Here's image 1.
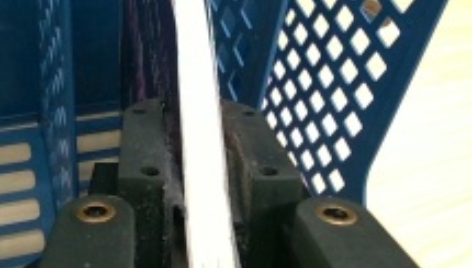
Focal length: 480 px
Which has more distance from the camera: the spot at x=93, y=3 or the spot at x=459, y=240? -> spot at x=459, y=240
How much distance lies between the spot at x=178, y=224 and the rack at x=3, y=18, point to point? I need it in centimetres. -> 23.6
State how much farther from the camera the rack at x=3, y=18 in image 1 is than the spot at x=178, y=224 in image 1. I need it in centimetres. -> 18.0
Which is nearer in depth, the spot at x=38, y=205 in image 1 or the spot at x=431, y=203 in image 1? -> spot at x=38, y=205 in image 1
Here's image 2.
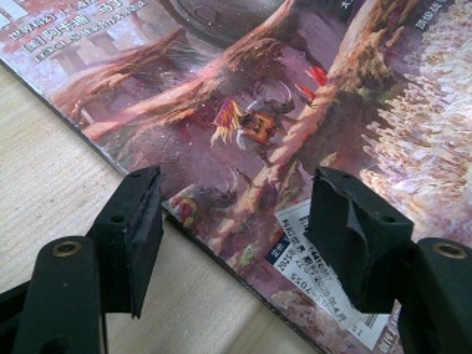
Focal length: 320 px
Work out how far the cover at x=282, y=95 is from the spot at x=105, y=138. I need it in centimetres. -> 7.5
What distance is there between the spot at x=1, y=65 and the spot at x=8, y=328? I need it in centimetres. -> 12.0
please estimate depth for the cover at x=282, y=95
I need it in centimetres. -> 13.9
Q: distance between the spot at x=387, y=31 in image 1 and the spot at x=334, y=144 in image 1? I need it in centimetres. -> 28.4
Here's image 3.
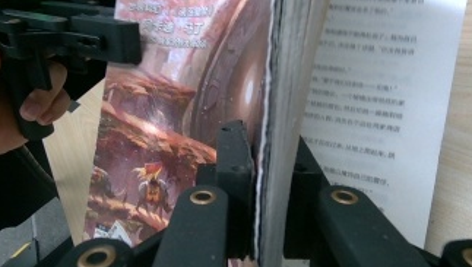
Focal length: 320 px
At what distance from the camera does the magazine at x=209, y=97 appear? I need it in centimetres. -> 15.9
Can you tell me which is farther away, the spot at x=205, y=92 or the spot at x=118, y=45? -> spot at x=118, y=45
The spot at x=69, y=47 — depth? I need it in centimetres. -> 20.1
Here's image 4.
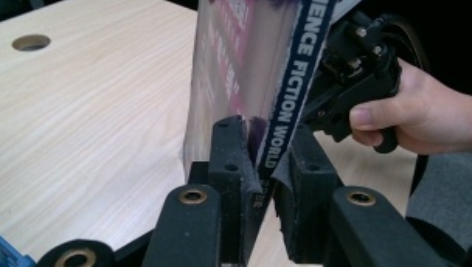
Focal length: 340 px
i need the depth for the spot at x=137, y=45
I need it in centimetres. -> 49.2
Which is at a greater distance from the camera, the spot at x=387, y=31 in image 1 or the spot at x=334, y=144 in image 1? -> spot at x=387, y=31 in image 1
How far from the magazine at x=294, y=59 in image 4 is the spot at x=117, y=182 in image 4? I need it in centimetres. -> 27.8
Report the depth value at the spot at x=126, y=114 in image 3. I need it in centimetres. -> 18.5
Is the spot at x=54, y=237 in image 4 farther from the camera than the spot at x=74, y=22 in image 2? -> Yes
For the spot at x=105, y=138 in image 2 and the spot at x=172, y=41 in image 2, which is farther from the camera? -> spot at x=172, y=41 in image 2
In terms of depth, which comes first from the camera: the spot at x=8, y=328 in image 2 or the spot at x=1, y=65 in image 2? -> spot at x=8, y=328 in image 2
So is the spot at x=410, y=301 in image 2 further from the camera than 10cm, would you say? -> No
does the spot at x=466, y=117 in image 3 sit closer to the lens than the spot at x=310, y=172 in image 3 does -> No
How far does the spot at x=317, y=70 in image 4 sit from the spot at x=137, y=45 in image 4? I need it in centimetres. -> 30.4
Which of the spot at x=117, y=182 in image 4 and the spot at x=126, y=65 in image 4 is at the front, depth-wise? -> spot at x=117, y=182 in image 4
